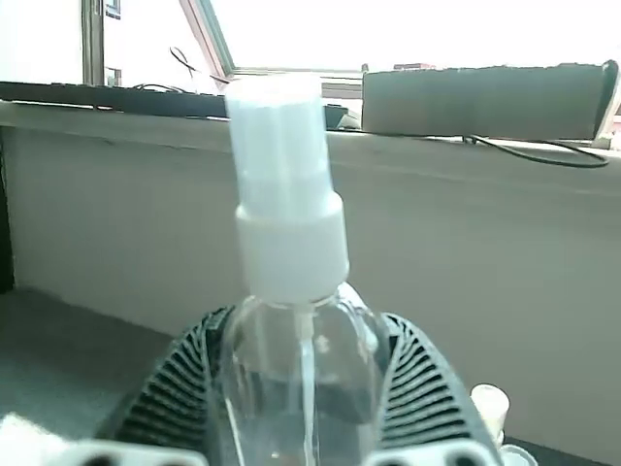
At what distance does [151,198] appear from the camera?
1.705ft

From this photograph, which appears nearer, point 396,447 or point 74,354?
point 396,447

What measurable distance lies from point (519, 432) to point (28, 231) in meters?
0.658

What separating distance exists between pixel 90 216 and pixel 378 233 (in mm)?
378

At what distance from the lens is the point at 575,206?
1.141 feet

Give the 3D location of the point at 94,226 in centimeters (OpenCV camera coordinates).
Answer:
(-29.2, -0.9, 56.5)

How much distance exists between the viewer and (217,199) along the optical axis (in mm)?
487

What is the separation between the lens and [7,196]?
2.020ft

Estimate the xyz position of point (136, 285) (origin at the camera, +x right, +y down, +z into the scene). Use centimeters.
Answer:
(-23.7, 6.7, 56.2)

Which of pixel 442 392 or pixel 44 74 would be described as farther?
pixel 44 74

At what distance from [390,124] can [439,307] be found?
0.176 metres

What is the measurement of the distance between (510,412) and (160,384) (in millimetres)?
403

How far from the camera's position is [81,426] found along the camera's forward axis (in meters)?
0.384

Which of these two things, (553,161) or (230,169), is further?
(230,169)

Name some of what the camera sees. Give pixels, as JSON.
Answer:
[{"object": "clear bottle", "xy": [302, 388]}]

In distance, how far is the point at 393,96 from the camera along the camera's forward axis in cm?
36.6

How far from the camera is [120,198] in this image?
1.762ft

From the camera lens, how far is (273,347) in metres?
0.103
